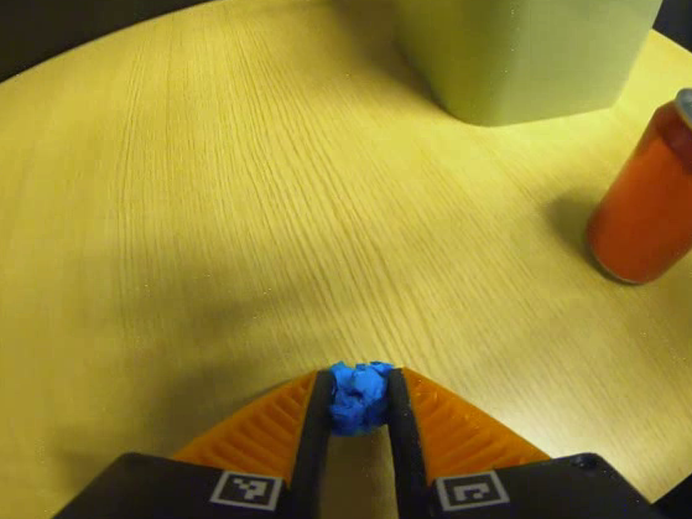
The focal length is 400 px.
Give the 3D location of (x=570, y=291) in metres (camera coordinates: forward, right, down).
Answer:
(0.190, 0.120, 0.024)

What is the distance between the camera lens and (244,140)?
262 mm

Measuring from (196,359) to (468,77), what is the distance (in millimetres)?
256

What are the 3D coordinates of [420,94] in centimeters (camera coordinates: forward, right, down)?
(28.3, 5.9, -14.6)

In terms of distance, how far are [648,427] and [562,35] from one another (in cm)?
26.6

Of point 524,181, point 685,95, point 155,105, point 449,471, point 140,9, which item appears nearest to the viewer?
point 449,471

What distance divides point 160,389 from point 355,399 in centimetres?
10.4

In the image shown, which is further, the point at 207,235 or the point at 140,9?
the point at 140,9

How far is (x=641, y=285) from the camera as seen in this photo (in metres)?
0.186

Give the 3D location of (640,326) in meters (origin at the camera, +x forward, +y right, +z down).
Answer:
(0.174, 0.162, 0.050)

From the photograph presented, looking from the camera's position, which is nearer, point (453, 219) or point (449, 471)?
point (449, 471)

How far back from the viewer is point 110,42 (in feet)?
1.258

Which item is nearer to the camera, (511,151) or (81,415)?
(81,415)

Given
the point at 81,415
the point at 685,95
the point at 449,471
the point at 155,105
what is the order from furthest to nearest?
the point at 155,105 → the point at 81,415 → the point at 685,95 → the point at 449,471

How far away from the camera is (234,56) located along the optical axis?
1.083 feet

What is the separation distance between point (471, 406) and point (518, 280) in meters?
0.103

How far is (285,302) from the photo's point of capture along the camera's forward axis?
0.648ft

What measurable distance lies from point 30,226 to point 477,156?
332mm

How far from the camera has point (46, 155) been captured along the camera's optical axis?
27.2cm

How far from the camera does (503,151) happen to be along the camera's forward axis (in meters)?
0.245

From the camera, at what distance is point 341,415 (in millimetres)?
127

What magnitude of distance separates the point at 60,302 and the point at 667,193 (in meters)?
0.330

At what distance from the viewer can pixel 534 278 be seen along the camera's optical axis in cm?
19.6
